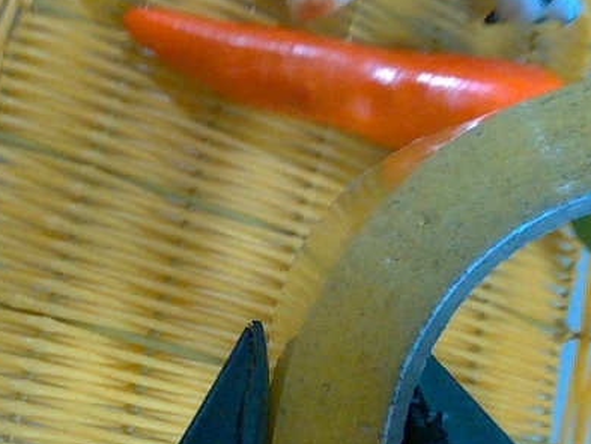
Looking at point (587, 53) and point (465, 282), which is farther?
point (587, 53)

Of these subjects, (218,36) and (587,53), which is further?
(587,53)

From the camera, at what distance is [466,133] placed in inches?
3.02

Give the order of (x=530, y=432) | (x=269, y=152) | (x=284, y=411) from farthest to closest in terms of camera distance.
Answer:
(x=530, y=432) → (x=269, y=152) → (x=284, y=411)

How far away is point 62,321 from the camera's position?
167 mm

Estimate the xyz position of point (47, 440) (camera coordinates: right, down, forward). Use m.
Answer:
(-0.069, 0.061, 0.163)

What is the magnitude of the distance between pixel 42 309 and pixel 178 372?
43 mm

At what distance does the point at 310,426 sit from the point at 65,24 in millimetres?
149

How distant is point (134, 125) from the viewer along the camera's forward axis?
7.11 inches

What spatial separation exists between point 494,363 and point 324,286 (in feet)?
0.527

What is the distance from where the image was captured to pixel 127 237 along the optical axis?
17.7 cm

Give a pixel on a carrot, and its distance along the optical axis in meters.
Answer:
(328, 82), 0.178 meters

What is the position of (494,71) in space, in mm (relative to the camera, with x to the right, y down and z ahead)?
(61, -47, 188)

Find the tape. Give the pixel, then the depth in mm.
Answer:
[388,286], 75 mm

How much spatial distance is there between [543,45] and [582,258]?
0.271 ft

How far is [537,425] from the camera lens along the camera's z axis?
0.220 meters

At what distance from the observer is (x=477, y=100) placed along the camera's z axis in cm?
18.4

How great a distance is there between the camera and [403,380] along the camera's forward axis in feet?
0.247

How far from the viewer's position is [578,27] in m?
0.239
